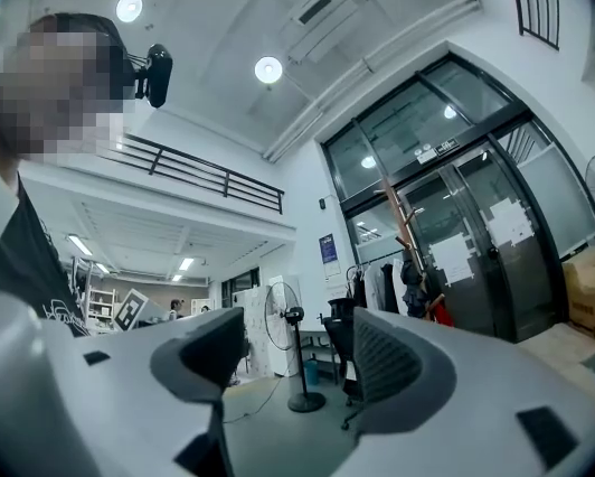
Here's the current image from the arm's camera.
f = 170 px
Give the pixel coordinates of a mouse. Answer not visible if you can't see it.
not visible
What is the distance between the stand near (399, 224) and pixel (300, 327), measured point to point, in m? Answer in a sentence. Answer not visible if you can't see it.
Going straight from the stand near (399, 224) to pixel (300, 327) covers 2.73 meters.
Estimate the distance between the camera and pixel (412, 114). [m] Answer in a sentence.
The estimated depth of pixel (412, 114) from the camera is 2.15 meters.
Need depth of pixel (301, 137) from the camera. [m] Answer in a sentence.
The photo places pixel (301, 137) at a depth of 3.38 meters.
